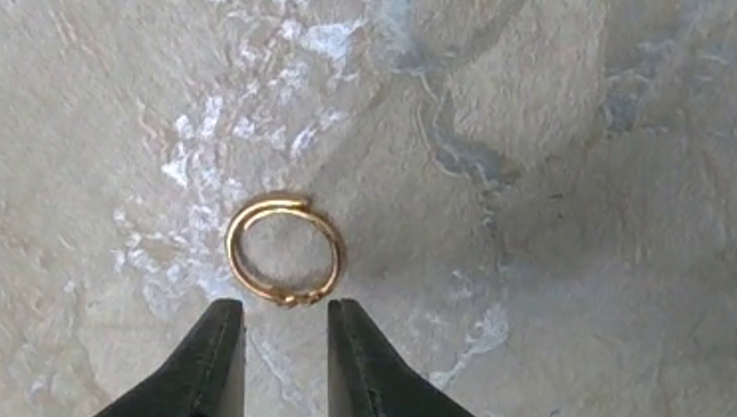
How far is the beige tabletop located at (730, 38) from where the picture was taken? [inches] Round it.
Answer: Approximately 5 inches
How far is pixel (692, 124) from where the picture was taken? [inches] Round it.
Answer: Approximately 5 inches
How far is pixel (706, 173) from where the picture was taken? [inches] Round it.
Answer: Approximately 5 inches
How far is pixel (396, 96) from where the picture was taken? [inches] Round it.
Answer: Approximately 6 inches
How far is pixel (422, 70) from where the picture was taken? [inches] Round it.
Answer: Approximately 5 inches
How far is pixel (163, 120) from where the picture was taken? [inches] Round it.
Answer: Approximately 6 inches
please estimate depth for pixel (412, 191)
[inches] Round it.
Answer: Approximately 6 inches
